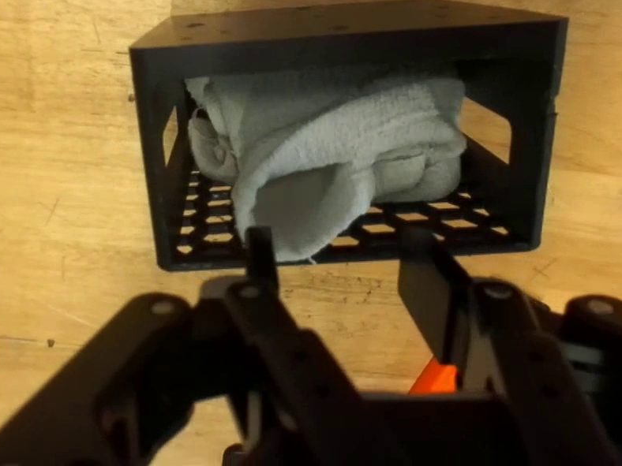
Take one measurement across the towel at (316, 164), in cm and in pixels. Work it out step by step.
True size ≈ 10.8 cm
Edges: (200, 170), (459, 157)
Size in pixels = √((459 − 200)² + (170 − 157)²) = 259 px
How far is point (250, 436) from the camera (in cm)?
10.8
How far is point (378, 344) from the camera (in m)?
0.373
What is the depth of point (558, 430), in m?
0.077
